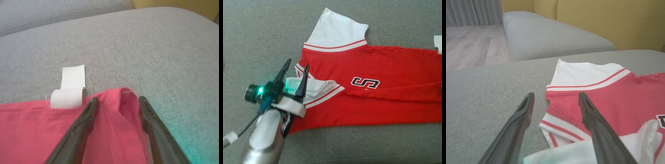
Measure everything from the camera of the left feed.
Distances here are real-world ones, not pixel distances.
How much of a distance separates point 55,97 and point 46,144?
39mm

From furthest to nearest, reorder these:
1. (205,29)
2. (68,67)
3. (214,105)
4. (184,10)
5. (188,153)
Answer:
(184,10) > (205,29) > (68,67) > (214,105) > (188,153)

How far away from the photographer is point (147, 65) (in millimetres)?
130

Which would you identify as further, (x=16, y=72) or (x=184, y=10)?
(x=184, y=10)

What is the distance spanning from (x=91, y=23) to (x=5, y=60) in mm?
149

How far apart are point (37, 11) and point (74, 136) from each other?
461 mm

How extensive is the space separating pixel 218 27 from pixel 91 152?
29.1cm

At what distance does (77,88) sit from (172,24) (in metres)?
0.194

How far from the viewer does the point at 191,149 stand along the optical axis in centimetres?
7.5

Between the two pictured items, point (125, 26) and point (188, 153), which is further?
point (125, 26)

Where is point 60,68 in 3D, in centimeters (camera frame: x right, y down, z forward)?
(-5.7, -1.5, 13.7)

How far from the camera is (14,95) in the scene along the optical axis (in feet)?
0.388

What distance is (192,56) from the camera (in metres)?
0.137

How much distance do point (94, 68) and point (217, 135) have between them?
0.131 meters

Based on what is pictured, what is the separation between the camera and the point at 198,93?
0.103m

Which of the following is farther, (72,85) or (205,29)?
(205,29)

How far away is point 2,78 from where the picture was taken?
0.137 m

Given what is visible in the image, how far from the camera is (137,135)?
0.085 meters

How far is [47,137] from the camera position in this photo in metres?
0.090

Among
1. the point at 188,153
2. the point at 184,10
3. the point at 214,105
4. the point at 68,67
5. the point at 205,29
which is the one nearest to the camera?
the point at 188,153

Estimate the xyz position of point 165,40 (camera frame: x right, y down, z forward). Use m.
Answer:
(0.081, -0.060, 0.161)

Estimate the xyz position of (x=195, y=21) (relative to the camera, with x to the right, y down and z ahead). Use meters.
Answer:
(0.162, -0.116, 0.206)

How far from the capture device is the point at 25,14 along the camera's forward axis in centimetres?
38.1
